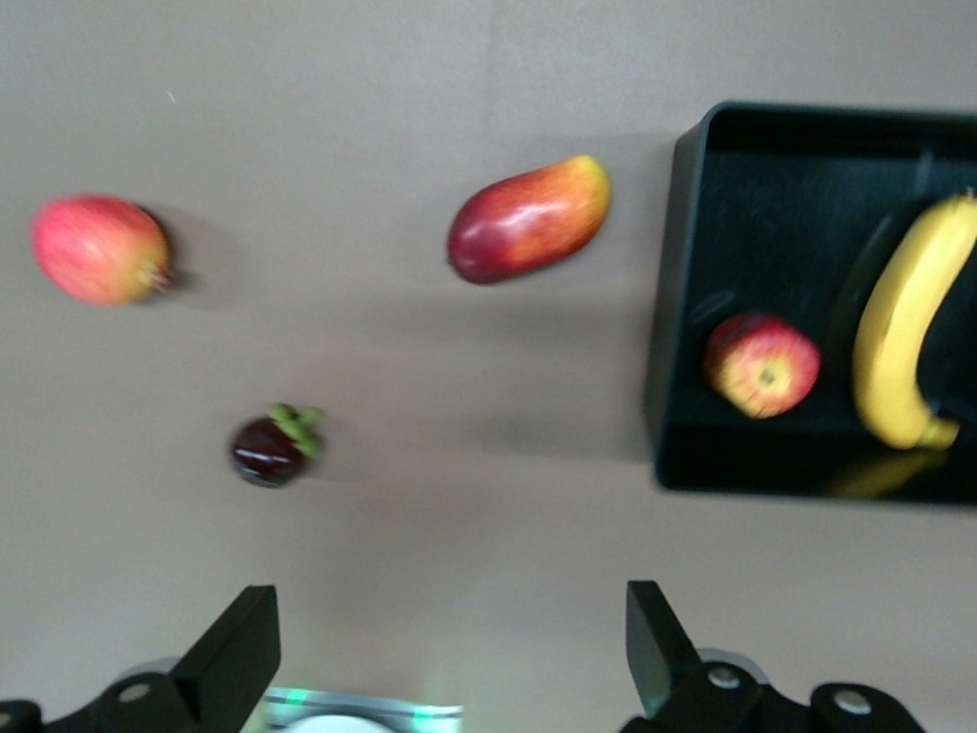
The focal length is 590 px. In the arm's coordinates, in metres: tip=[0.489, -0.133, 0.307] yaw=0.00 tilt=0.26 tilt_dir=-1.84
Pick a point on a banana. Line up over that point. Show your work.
Banana: at (931, 255)
Going straight down, the gripper lands at: (507, 317)
Gap right in the picture ≈ 0.288 m
Gap up in the picture ≈ 0.050 m
Picture right, in the arm's axes = (cos(yaw), sin(yaw)) = (cos(0.00), sin(0.00)) = (1.000, 0.000)
Picture up, in the arm's axes = (-sin(yaw), cos(yaw)) = (0.000, 1.000)
Move = gap right × picture right + gap up × picture up = 0.288 × (1.000, 0.000) + 0.050 × (0.000, 1.000) = (0.288, 0.050) m
Goal = tip + move = (0.489, -0.133) + (0.288, 0.050) = (0.777, -0.083) m
Distance to move = √(0.288² + 0.050²) = 0.292 m
Already lined up (within 0.02 m)? 0.292 ≥ 0.02, so no
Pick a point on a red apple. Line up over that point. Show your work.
Red apple: at (760, 362)
Going straight down, the gripper lands at: (507, 317)
Gap right in the picture ≈ 0.174 m
Gap up in the picture ≈ -0.016 m
Picture right, in the arm's axes = (cos(yaw), sin(yaw)) = (cos(0.00), sin(0.00)) = (1.000, 0.000)
Picture up, in the arm's axes = (-sin(yaw), cos(yaw)) = (0.000, 1.000)
Move = gap right × picture right + gap up × picture up = 0.174 × (1.000, 0.000) + (-0.016) × (0.000, 1.000) = (0.174, -0.016) m
Goal = tip + move = (0.489, -0.133) + (0.174, -0.016) = (0.663, -0.149) m
Distance to move = √(0.174² + (-0.016)²) = 0.175 m
Already lined up (within 0.02 m)? 0.175 ≥ 0.02, so no
